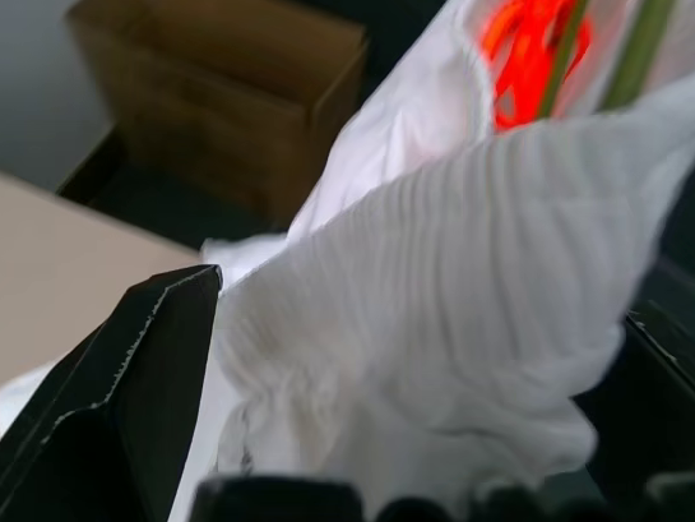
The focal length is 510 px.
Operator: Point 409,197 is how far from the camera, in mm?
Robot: Its depth is about 79 millimeters.
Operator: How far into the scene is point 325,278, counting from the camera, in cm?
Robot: I'd estimate 9.6 centimeters.
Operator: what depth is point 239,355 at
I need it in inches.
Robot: 4.4 inches or so.
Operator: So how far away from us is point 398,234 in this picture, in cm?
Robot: 8.0 centimeters or so.
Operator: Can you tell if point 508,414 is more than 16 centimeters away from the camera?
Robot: No
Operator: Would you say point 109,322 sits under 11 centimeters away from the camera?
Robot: Yes
